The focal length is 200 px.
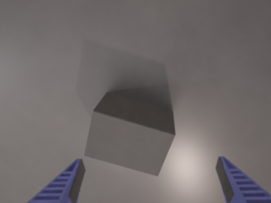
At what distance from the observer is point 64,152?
11.52 inches

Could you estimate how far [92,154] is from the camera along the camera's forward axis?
21.8cm

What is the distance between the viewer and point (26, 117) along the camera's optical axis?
0.276 metres

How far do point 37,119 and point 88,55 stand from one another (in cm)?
11.8

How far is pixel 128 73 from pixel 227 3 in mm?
125

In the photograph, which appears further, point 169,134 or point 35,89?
point 35,89

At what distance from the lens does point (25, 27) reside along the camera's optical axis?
227 mm

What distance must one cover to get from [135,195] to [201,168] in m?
0.112

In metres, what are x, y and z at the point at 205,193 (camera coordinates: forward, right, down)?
(0.292, 0.106, 0.140)

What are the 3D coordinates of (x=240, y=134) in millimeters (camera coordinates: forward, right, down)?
(246, 135, 43)

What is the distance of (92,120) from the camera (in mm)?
201

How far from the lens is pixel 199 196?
11.64 inches

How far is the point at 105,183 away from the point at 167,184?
3.73 inches

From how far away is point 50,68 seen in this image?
0.795 ft

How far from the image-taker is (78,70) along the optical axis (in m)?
0.239

